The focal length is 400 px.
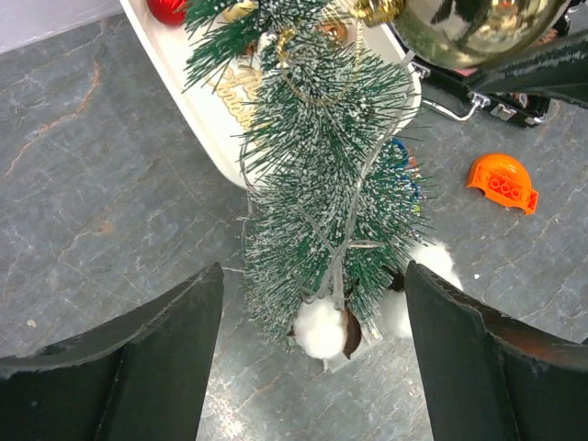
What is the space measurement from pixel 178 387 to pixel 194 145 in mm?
451

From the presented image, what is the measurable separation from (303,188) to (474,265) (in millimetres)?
417

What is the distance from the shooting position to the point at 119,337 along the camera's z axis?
0.271 ft

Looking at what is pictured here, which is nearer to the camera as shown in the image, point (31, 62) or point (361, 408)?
point (361, 408)

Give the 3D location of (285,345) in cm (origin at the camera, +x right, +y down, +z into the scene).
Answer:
(-0.9, 14.1, 44.7)

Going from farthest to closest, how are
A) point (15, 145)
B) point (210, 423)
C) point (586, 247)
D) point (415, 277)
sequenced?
point (586, 247) → point (15, 145) → point (210, 423) → point (415, 277)

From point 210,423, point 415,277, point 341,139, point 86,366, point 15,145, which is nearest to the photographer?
point 86,366

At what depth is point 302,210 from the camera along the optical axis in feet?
0.633

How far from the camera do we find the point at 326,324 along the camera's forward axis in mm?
219

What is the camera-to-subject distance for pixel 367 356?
1.568ft

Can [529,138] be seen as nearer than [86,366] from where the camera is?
No

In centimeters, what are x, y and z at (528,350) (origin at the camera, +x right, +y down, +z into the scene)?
(4.2, 2.3, 6.8)

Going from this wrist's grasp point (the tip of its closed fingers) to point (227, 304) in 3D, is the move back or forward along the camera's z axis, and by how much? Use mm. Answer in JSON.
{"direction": "forward", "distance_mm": 328}

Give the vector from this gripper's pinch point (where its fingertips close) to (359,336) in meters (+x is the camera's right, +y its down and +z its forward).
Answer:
(0.031, 0.049, 0.083)

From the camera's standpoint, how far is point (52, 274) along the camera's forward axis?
1.530 ft

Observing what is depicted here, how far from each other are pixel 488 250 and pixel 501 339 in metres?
0.503

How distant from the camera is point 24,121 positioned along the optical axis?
0.504 metres

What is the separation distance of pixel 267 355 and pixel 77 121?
371mm

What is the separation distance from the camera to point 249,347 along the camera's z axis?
467mm

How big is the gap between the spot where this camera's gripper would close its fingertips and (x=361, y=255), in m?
0.058

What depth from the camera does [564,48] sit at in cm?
11.0

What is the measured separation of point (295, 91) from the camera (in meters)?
0.159

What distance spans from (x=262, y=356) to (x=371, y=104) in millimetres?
378

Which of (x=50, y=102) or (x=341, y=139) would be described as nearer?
(x=341, y=139)

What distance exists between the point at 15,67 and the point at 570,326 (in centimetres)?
79.8

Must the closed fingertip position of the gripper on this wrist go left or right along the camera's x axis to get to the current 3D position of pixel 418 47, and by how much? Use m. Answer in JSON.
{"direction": "right", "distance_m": 0.032}

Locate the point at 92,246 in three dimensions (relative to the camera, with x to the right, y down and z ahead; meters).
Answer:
(-0.234, 0.031, 0.478)
